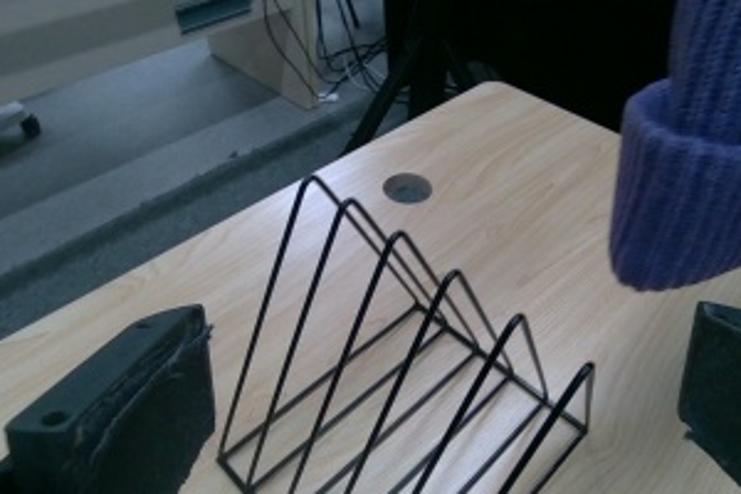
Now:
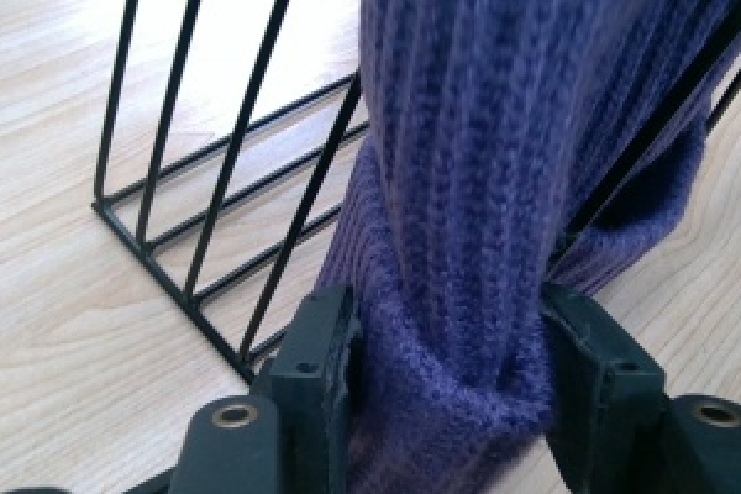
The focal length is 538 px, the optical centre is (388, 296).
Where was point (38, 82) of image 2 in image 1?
hidden
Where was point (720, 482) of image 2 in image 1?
on the gripper
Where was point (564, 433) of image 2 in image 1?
on the gripper
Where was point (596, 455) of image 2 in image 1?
on the gripper
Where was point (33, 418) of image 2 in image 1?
out of view
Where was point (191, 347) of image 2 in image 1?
out of view
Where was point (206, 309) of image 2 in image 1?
out of view
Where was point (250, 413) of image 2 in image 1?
on the gripper
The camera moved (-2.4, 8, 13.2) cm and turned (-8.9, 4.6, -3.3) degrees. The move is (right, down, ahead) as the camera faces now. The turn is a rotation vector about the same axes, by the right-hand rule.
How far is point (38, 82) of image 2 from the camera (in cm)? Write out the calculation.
Same point in image 1: hidden, so can't triangulate
Depth by eye: about 25.1 cm
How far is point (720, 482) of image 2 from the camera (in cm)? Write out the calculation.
Same point in image 1: it moves with the camera, so can't triangulate
Depth by eye: about 5.7 cm
